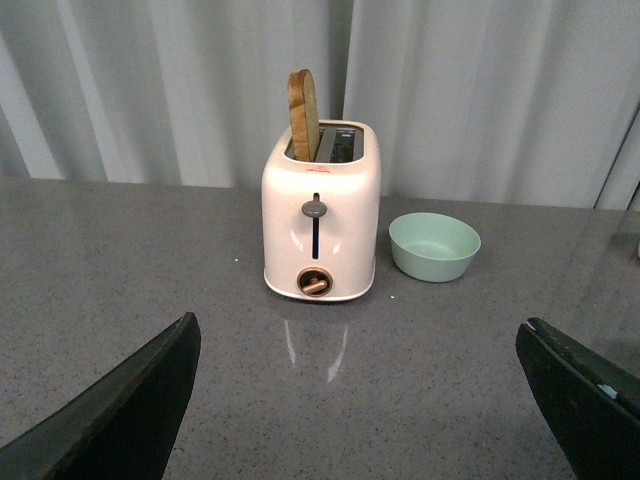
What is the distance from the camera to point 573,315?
1.538ft

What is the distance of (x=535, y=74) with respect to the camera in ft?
1.984

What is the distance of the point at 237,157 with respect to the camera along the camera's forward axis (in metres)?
0.729

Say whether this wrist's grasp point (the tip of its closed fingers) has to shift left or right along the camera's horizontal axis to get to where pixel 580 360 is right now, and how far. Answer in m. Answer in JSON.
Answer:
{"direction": "right", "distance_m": 0.044}

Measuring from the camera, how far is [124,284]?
50.2cm

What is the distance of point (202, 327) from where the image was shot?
438 mm

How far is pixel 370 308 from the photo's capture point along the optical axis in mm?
471

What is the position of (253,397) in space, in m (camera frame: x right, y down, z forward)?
(-0.060, 0.138, 0.363)

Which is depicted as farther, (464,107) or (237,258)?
(464,107)

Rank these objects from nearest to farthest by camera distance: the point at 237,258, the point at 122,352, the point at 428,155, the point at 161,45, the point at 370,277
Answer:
the point at 122,352
the point at 370,277
the point at 237,258
the point at 161,45
the point at 428,155

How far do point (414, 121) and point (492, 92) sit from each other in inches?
4.97

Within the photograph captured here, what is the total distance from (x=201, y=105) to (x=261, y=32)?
15.4 centimetres

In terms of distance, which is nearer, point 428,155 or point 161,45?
point 161,45

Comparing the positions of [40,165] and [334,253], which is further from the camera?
[40,165]

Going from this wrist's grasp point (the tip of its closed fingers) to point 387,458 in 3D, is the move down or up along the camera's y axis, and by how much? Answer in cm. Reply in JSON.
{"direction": "down", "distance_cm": 14.8}

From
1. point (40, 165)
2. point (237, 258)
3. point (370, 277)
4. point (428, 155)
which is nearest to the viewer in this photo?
point (370, 277)

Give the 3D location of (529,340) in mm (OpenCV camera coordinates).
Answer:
(50, 23, 95)

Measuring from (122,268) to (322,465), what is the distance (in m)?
0.374

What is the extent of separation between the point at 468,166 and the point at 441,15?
0.247 meters

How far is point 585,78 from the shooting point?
60.5 centimetres

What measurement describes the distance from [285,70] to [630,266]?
576 mm

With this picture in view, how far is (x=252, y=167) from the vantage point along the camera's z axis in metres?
0.740

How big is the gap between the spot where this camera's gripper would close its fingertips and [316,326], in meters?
0.349

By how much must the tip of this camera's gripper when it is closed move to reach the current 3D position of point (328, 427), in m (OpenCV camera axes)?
(-0.001, 0.133, 0.236)

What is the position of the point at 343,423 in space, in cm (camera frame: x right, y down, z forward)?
(2.1, 15.3, 34.2)

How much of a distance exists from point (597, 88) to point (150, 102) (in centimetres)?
72.7

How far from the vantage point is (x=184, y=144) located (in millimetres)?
708
